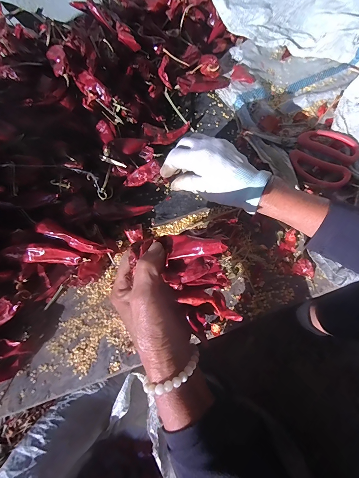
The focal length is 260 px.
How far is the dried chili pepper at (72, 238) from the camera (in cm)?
35.0
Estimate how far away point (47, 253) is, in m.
0.343
